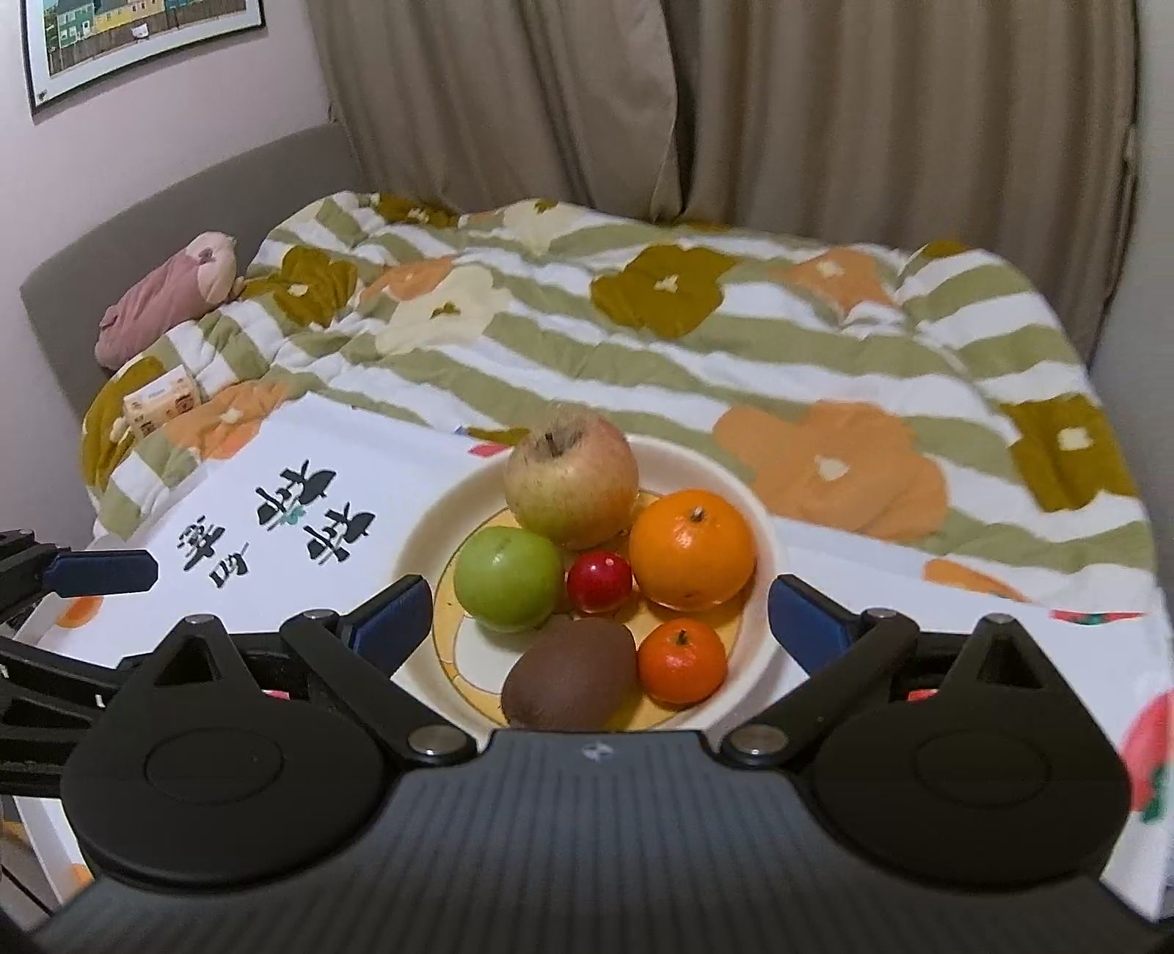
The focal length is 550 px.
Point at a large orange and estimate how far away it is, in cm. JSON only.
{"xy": [692, 549], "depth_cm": 24.2}
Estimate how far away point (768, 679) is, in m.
0.23
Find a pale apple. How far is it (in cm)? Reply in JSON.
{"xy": [571, 481], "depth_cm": 26.3}
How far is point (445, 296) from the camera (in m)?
1.00
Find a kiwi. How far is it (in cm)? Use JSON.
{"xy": [569, 672], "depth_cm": 20.8}
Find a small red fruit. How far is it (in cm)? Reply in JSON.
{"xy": [599, 582], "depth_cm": 25.1}
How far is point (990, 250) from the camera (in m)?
0.93
